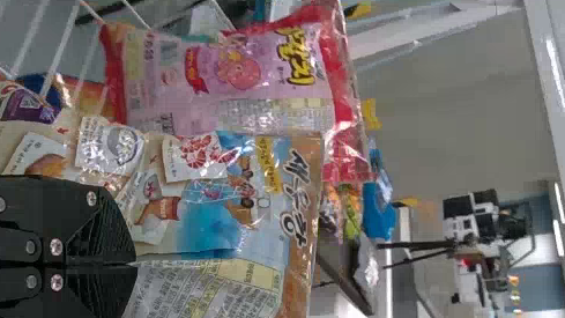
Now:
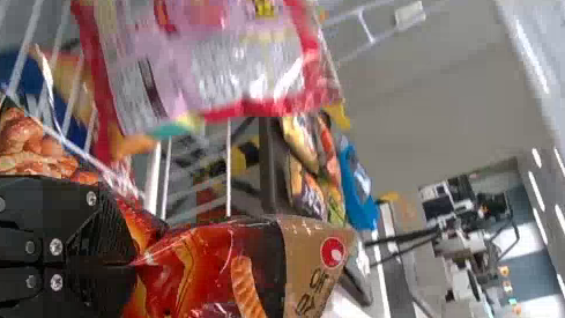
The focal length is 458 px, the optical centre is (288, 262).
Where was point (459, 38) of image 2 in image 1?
[505, 53]
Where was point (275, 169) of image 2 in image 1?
hidden
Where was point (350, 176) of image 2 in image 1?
[372, 186]
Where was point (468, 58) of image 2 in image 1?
[511, 74]
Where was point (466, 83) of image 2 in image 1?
[505, 99]
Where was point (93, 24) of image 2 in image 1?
[119, 64]
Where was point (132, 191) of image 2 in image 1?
hidden
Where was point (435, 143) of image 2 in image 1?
[463, 155]
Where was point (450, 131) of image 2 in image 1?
[480, 144]
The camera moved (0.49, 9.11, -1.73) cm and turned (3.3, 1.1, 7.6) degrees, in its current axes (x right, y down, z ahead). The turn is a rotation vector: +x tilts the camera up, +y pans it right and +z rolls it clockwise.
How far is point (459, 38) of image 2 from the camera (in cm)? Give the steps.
Match in image 1: (505, 53)
Lens distortion: small
With the camera's turn undone = (505, 53) rotated by (-3.3, -1.1, -7.6) degrees = (462, 60)
Parallax in y = 60 − 38 = 22 px
Pixels from centre = 60 − 262 = -202 px
Depth = (focal length × move down − pixels from centre × move ahead) / parallax = (458 × 9.11 − (-202) × (-1.73)) / 22 = (4172.38 − 349.46) / 22 = 3822.92 / 22 = 173.8 cm
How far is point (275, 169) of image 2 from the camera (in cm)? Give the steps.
Match in image 1: hidden, so can't triangulate
Depth ≈ 125.7 cm
